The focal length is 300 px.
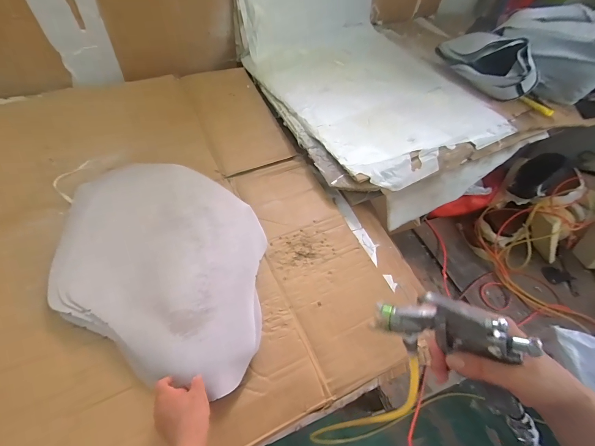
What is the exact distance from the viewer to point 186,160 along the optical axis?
2.794 feet

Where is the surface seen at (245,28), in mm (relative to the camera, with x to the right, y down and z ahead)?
(-179, -674, 1036)

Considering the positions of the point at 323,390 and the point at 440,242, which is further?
the point at 440,242

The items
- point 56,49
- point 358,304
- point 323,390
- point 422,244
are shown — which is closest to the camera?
point 323,390

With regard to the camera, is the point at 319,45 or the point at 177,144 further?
the point at 319,45

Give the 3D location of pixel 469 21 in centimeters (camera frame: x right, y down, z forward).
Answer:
(73.4, -86.1, 127.6)

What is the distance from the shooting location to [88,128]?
848 millimetres

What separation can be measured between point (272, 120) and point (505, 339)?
0.860 meters

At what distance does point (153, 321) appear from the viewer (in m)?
0.550

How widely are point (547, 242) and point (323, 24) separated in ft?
4.620

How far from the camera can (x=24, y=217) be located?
0.679 m

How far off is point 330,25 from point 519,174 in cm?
105.4

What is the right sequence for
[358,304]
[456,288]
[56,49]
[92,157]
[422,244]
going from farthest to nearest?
1. [422,244]
2. [456,288]
3. [56,49]
4. [92,157]
5. [358,304]

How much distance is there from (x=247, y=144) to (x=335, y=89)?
1.245 ft

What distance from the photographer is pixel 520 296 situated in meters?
1.388

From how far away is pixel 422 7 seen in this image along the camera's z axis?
1.289m

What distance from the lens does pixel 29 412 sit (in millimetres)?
516

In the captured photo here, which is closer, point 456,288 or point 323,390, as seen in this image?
point 323,390

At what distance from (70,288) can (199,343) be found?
275mm

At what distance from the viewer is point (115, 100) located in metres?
0.893

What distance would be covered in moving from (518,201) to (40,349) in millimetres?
1797

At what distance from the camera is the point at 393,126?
2.881 ft

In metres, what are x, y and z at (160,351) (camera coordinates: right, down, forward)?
(-0.240, 0.226, 0.524)
